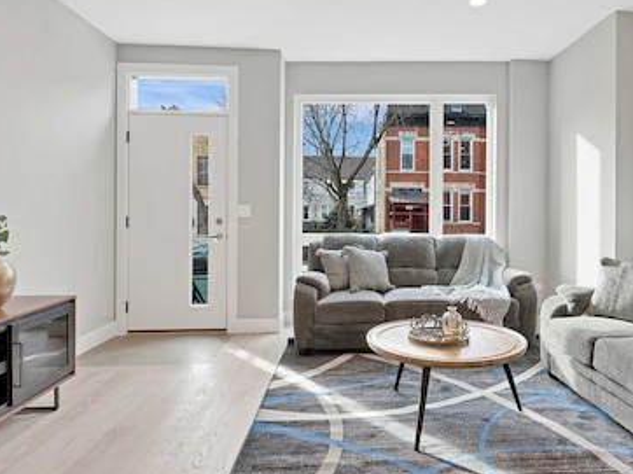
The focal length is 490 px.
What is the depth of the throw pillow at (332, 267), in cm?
431.6
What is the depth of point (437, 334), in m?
2.70
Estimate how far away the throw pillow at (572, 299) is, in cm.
321.1
